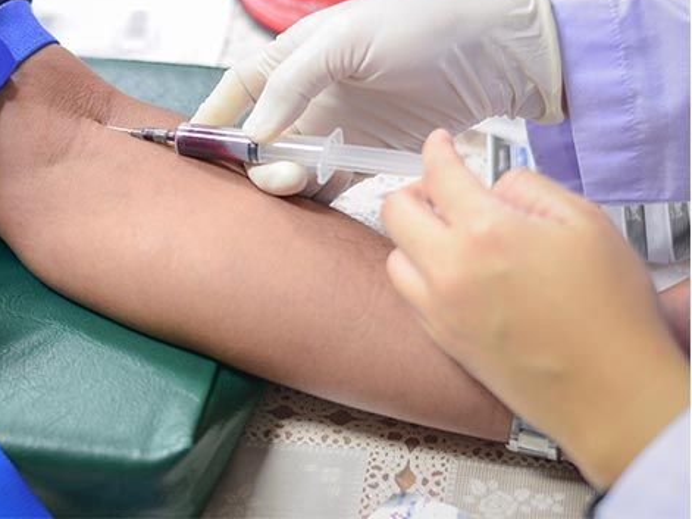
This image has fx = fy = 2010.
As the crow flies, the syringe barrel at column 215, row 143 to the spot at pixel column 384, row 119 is 10.4 cm.
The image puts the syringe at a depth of 98.8 cm.
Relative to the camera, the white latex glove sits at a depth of 100.3 cm.
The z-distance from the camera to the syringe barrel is 99.1 cm.
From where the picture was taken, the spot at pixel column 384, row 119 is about 104.3 cm away.
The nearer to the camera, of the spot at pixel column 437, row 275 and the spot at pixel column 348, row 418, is the spot at pixel column 437, row 275.
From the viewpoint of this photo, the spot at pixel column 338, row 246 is 97.1 cm away.
